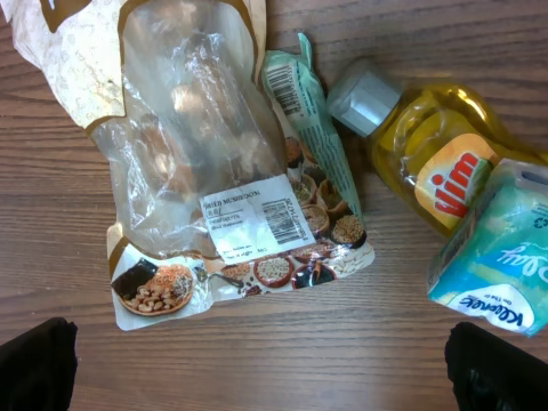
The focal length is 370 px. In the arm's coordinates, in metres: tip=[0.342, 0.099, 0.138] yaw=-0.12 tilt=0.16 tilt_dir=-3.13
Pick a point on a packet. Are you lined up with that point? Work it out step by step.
Packet: pixel (546, 234)
Going straight down, the gripper lands at: (300, 202)
Gap right in the image: about 0.097 m
Gap up in the image: about 0.001 m
Image right, in the arm's axes = (cos(yaw), sin(yaw)) = (cos(-0.12), sin(-0.12)) = (0.993, -0.120)
Image up, in the arm's axes = (-sin(yaw), cos(yaw)) = (0.120, 0.993)
Move = gap right * image right + gap up * image up = 0.097 * (0.993, -0.120) + 0.001 * (0.120, 0.993) = (0.096, -0.011) m
Goal = tip + move = (0.342, 0.099) + (0.096, -0.011) = (0.438, 0.088) m
Distance to move = sqrt(0.096^2 + (-0.011)^2) = 0.097 m
Lined up (within 0.02 m)? 0.097 >= 0.02, so no
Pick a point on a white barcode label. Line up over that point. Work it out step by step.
White barcode label: pixel (255, 217)
Going straight down, the gripper lands at: (300, 202)
Gap right in the image: about -0.021 m
Gap up in the image: about -0.011 m
Image right, in the arm's axes = (cos(yaw), sin(yaw)) = (cos(-0.12), sin(-0.12)) = (0.993, -0.120)
Image up, in the arm's axes = (-sin(yaw), cos(yaw)) = (0.120, 0.993)
Move = gap right * image right + gap up * image up = -0.021 * (0.993, -0.120) + (-0.011) * (0.120, 0.993) = (-0.022, -0.008) m
Goal = tip + move = (0.342, 0.099) + (-0.022, -0.008) = (0.320, 0.091) m
Distance to move = sqrt((-0.022)^2 + (-0.008)^2) = 0.023 m
Lined up before moving (within 0.02 m)? 0.023 >= 0.02, so no
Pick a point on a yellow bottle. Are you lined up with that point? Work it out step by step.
Yellow bottle: pixel (440, 140)
Going straight down, the gripper lands at: (300, 202)
Gap right in the image: about 0.060 m
Gap up in the image: about 0.026 m
Image right, in the arm's axes = (cos(yaw), sin(yaw)) = (cos(-0.12), sin(-0.12)) = (0.993, -0.120)
Image up, in the arm's axes = (-sin(yaw), cos(yaw)) = (0.120, 0.993)
Move = gap right * image right + gap up * image up = 0.060 * (0.993, -0.120) + 0.026 * (0.120, 0.993) = (0.063, 0.019) m
Goal = tip + move = (0.342, 0.099) + (0.063, 0.019) = (0.405, 0.118) m
Distance to move = sqrt(0.063^2 + 0.019^2) = 0.066 m
Lined up (within 0.02 m)? 0.066 >= 0.02, so no
